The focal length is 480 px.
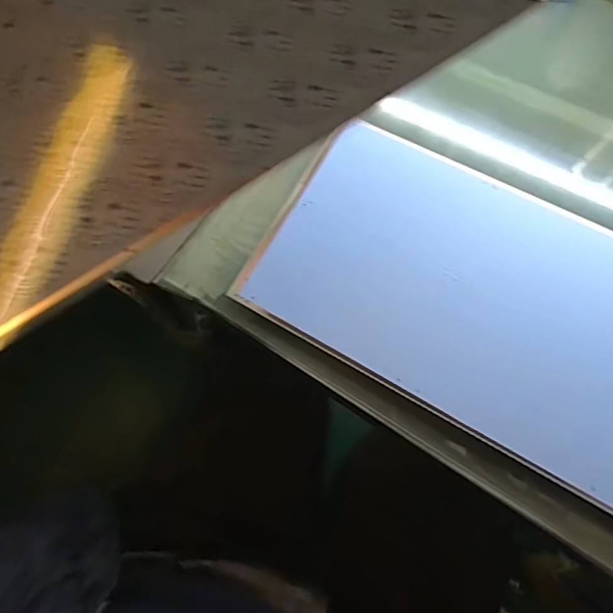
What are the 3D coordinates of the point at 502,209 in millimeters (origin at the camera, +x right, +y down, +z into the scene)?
(190, -98, 486)

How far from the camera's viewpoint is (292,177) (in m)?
0.478

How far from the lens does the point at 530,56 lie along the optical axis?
71.2 centimetres

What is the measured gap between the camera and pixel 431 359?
44.4cm

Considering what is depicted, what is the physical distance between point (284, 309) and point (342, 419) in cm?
24.0

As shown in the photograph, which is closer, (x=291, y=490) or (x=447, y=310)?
(x=447, y=310)

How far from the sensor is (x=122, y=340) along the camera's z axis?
1.931 feet

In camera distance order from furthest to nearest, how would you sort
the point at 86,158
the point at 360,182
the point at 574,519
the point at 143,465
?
1. the point at 143,465
2. the point at 360,182
3. the point at 574,519
4. the point at 86,158

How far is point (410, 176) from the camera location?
0.492 m

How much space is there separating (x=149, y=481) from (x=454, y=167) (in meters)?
0.503

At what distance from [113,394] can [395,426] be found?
13.64 inches

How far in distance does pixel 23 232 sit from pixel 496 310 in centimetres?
39.9

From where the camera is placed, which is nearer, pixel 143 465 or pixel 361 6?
pixel 361 6

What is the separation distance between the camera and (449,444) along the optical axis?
42.3cm

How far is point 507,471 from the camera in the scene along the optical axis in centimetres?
42.0

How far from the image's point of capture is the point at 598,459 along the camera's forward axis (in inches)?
16.99

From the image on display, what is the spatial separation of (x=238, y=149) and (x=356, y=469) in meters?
0.444

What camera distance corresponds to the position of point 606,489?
0.420 m

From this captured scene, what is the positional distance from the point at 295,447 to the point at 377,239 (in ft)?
0.979

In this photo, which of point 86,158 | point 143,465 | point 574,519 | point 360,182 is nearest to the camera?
point 86,158

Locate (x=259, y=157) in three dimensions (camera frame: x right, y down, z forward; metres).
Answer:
(-0.031, -0.097, 0.304)

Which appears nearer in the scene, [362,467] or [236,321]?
[236,321]

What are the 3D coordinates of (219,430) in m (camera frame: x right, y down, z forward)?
(-0.112, 0.152, 0.639)
